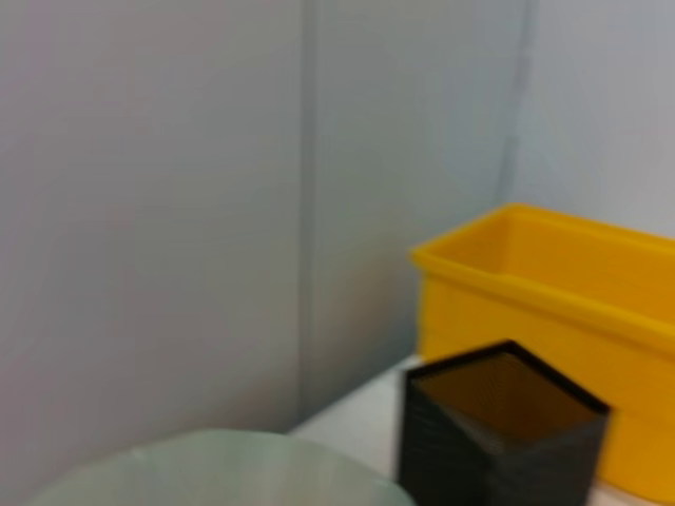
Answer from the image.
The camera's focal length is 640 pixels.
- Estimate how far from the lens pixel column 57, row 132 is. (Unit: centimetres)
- About 29.0 centimetres.
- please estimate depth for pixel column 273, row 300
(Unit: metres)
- About 0.446 metres.
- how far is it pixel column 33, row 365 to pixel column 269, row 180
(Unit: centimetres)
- About 17.4 centimetres.
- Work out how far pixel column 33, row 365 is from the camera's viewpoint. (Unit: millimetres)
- About 315 millimetres.
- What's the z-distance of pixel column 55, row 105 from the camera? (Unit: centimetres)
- About 28.6 centimetres.
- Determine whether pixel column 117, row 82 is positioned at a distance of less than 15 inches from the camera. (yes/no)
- Yes.
